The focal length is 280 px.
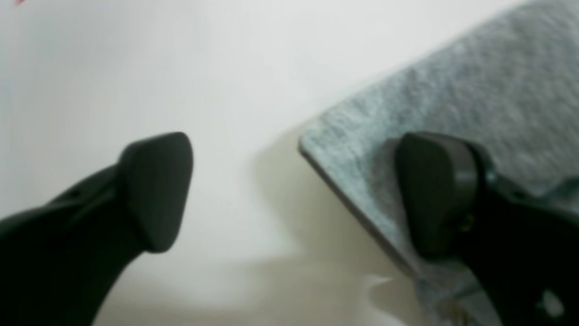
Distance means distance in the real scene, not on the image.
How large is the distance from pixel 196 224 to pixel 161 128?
0.184ft

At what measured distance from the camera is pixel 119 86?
0.546 feet

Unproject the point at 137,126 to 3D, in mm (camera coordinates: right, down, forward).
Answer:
(-86, -20, 163)

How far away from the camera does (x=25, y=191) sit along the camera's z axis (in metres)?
0.192

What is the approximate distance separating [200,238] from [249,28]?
0.363 ft

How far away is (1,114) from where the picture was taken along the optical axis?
200 millimetres

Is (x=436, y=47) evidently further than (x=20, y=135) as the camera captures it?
No

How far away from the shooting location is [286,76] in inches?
5.28

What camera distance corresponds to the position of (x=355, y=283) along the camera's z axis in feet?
0.410

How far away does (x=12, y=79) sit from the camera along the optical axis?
0.197 metres

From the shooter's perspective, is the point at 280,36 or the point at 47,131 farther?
the point at 47,131

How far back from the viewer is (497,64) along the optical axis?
0.363 feet

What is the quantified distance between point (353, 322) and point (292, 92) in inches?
4.31

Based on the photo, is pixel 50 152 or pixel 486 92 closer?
pixel 486 92

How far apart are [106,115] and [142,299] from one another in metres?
0.108

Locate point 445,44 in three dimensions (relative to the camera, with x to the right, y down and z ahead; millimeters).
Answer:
(65, -50, 114)

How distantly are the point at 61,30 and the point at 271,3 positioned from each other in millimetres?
141

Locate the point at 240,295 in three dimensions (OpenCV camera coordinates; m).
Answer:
(-0.025, 0.067, 0.143)

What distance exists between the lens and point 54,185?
0.183m

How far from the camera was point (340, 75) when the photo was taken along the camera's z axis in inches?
4.99

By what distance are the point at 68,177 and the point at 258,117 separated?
132 mm
